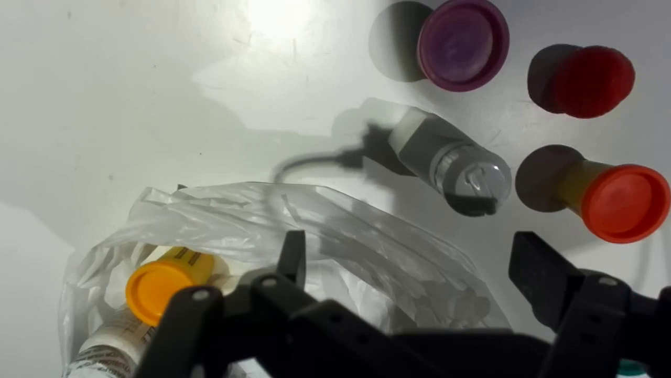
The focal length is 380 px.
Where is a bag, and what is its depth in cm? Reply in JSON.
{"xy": [220, 223], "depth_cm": 25.8}
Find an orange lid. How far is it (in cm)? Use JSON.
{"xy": [626, 204], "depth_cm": 24.6}
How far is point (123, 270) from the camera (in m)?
0.310
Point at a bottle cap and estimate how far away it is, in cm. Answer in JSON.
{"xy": [478, 175], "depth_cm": 17.8}
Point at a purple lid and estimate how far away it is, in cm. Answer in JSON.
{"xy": [464, 45], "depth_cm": 22.0}
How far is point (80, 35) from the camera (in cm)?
27.4
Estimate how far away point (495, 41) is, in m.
0.218
